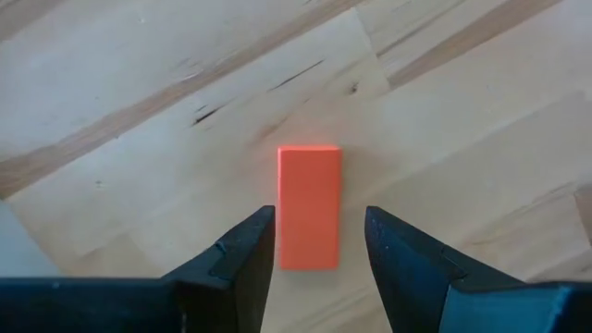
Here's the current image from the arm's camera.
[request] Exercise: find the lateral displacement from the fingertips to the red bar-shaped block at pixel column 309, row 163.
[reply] Left: 0.5 centimetres
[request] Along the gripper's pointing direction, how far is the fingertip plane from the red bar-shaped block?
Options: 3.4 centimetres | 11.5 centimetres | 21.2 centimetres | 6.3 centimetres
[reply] 3.4 centimetres
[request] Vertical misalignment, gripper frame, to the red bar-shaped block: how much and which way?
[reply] Up: 1.1 centimetres
